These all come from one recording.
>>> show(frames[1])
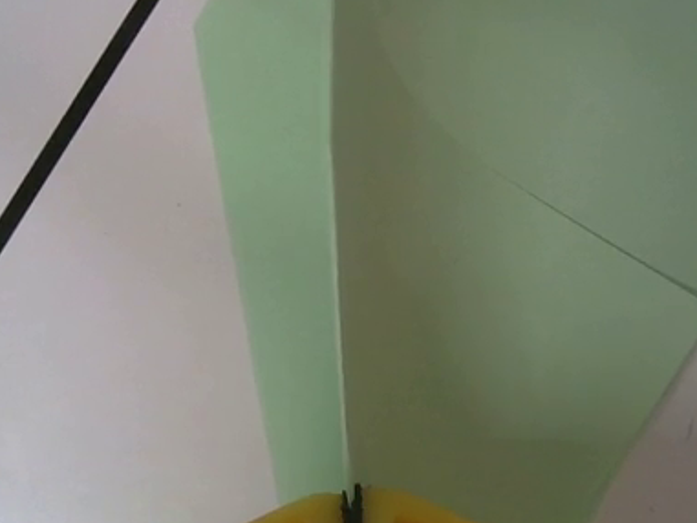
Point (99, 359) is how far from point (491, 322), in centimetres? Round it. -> 6
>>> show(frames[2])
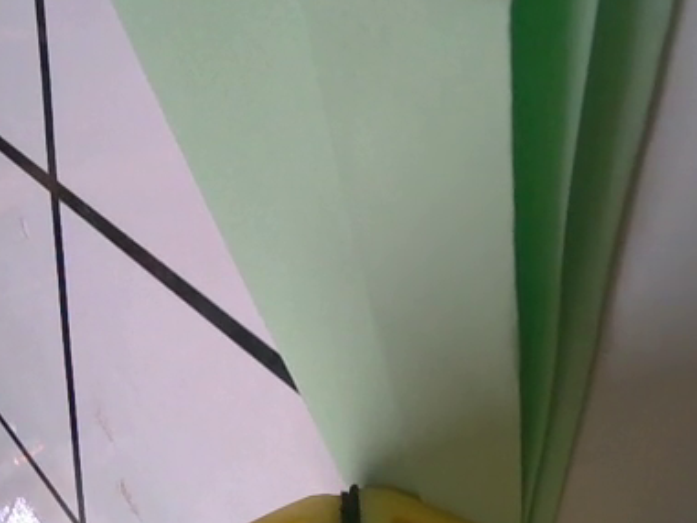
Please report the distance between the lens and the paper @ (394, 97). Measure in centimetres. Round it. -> 7
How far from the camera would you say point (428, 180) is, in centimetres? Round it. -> 7
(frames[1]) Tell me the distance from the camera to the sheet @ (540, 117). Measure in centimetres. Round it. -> 12
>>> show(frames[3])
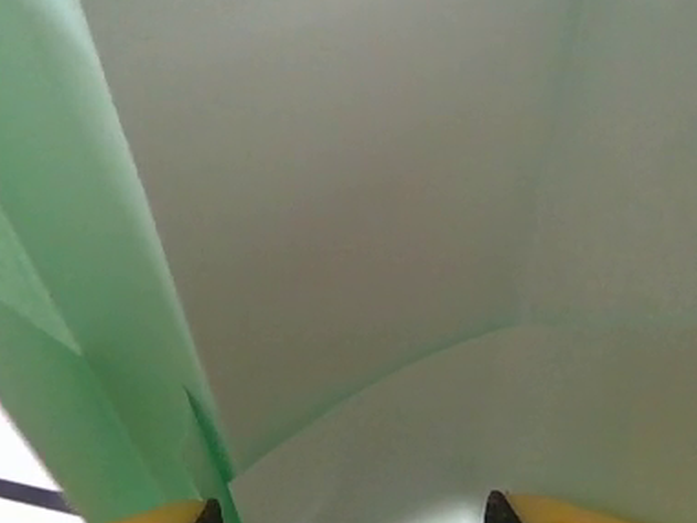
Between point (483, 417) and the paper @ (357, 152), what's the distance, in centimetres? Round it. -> 4
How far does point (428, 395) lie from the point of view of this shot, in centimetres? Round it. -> 11
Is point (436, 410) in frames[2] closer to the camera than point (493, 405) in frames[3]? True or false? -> true
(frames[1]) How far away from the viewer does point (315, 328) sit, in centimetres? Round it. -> 12
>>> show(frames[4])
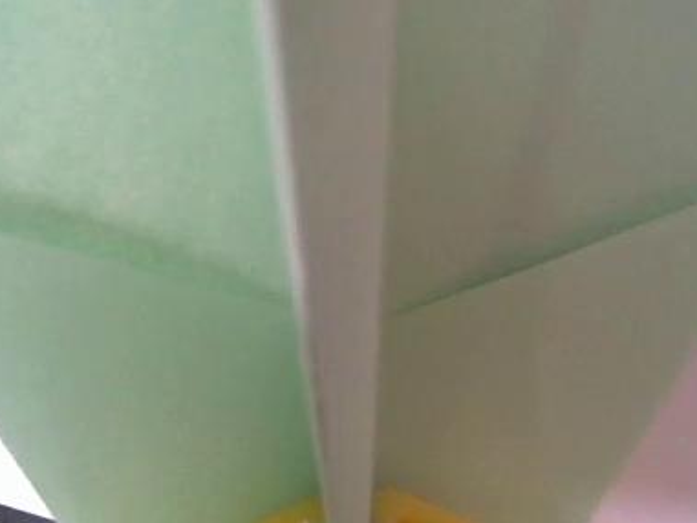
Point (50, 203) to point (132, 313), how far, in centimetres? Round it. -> 2
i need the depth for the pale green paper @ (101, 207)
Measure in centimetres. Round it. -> 9
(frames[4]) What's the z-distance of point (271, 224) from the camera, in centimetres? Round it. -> 9
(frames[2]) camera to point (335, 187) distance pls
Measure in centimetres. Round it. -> 8
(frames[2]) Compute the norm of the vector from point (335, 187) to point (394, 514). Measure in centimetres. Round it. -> 4
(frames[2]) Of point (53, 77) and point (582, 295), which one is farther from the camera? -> point (53, 77)
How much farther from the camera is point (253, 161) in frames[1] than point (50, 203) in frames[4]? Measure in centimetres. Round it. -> 3
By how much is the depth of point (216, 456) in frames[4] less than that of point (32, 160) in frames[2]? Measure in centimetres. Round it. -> 5
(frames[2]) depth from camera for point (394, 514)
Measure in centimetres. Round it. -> 8
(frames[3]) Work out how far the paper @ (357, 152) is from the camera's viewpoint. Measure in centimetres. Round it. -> 10
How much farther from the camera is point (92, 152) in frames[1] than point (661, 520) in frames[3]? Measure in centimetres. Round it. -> 3
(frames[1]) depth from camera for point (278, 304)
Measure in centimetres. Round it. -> 12
